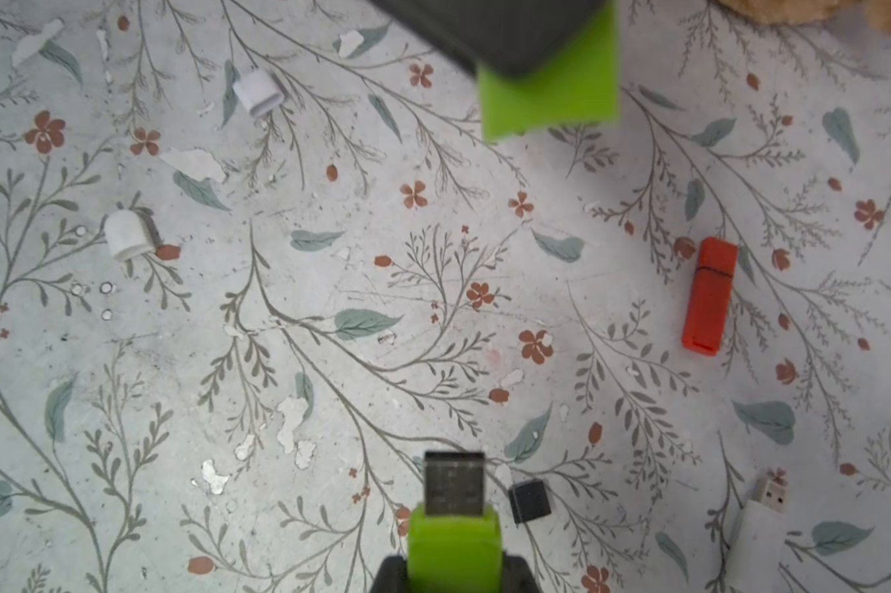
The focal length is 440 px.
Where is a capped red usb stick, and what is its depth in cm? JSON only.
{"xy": [709, 294], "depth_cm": 22.2}
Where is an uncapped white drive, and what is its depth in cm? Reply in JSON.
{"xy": [754, 540], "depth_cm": 20.3}
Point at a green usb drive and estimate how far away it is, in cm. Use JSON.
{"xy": [454, 588], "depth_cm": 8.8}
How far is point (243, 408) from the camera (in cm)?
20.2
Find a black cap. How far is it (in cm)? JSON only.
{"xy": [529, 500], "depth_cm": 20.0}
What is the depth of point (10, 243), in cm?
20.5
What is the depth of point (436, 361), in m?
0.213
